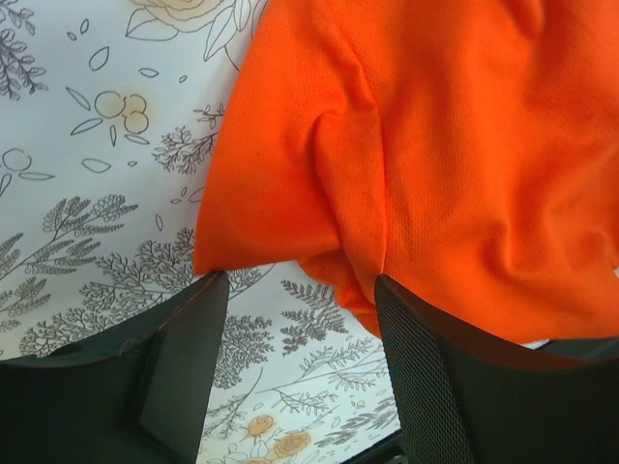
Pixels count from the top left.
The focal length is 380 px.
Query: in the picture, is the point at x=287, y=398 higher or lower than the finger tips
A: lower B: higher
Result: A
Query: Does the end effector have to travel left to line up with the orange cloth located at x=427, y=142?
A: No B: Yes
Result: A
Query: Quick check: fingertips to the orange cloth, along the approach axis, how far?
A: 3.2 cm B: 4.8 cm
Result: A
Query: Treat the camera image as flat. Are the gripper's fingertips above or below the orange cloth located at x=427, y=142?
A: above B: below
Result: B
